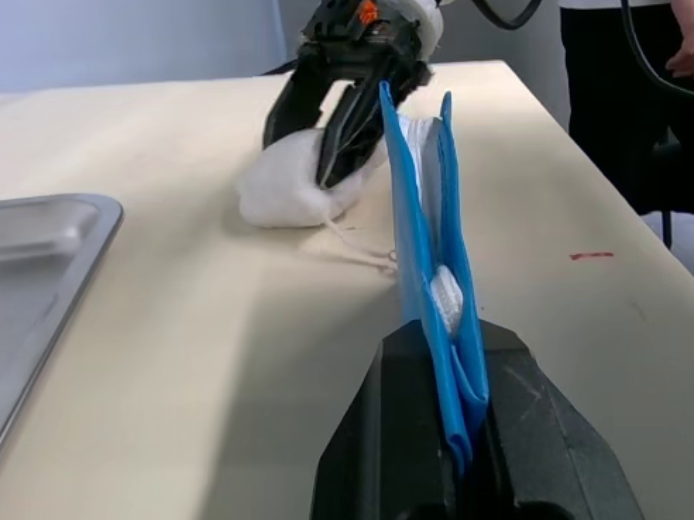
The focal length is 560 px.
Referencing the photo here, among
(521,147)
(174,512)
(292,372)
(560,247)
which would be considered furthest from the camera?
(521,147)

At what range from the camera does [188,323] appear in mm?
240

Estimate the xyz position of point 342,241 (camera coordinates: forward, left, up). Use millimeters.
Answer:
(287, 2, 9)

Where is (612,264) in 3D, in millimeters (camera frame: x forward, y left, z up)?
(243, -121, -2)

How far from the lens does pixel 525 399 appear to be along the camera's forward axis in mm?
66

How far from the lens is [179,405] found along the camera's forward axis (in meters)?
0.195

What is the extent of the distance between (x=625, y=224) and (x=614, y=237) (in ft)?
0.054

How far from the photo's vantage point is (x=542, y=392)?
0.067 metres

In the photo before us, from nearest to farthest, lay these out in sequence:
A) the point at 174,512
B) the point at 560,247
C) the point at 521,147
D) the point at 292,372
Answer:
the point at 174,512 < the point at 292,372 < the point at 560,247 < the point at 521,147

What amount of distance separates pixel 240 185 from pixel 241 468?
181mm

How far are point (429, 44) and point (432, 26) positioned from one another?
0.041ft

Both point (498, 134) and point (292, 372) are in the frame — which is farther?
point (498, 134)

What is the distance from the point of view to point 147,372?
21.3 cm

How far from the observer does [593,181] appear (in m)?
0.326

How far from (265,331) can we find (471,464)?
169 millimetres

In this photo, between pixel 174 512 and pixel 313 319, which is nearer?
pixel 174 512

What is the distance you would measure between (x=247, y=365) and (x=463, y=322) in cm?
14.6

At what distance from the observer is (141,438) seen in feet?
0.600

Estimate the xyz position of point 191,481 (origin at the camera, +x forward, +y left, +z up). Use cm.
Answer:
(16.5, 4.6, -6.6)

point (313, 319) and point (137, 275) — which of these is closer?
point (313, 319)

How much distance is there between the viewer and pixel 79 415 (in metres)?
0.197

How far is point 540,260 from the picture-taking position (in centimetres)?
25.4

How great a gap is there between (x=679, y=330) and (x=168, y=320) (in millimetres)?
205
